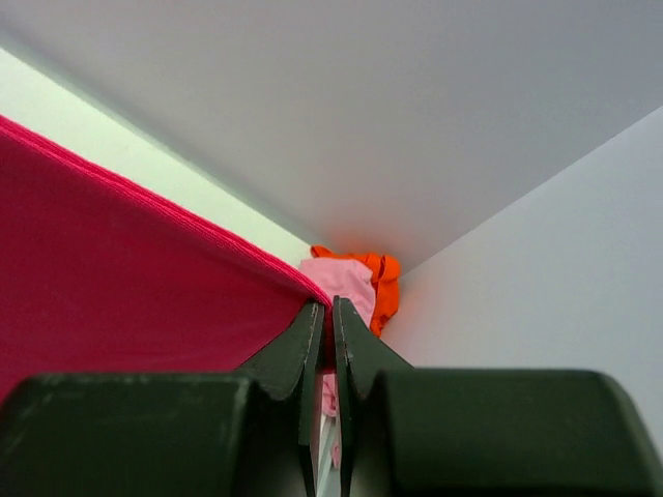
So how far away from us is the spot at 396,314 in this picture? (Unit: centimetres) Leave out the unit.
82.5

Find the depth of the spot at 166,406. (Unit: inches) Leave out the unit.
1.3

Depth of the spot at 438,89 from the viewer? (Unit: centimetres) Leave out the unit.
58.6

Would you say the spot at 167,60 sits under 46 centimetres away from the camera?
no

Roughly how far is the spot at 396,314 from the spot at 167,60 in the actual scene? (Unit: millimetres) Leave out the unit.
617

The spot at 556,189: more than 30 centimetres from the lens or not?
yes

